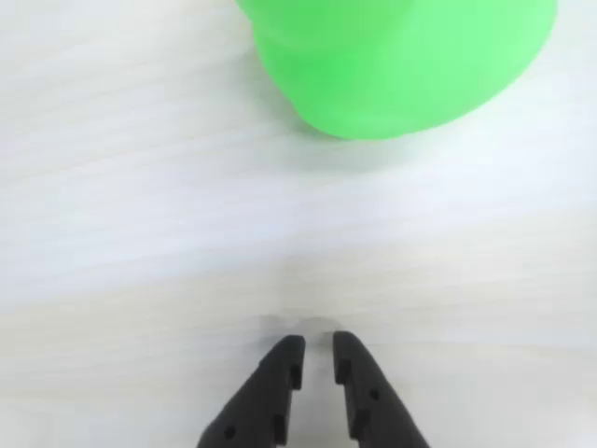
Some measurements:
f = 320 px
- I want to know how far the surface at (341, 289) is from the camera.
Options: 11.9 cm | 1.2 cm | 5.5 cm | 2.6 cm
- 11.9 cm
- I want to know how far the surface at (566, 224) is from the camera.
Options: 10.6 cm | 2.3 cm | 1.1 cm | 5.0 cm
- 10.6 cm
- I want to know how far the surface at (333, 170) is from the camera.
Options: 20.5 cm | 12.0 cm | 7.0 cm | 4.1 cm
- 12.0 cm
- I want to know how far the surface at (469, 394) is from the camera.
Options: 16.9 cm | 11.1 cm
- 11.1 cm
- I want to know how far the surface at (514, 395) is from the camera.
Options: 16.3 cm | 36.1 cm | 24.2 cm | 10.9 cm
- 10.9 cm
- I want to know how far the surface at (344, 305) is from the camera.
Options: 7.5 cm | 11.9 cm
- 11.9 cm
